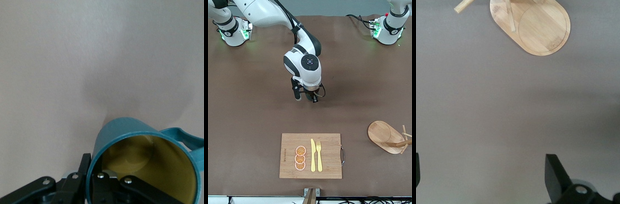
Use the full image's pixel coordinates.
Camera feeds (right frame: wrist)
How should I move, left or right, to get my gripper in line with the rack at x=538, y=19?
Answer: Right.
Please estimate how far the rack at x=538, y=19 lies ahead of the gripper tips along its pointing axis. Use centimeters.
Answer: About 38.3 centimeters.
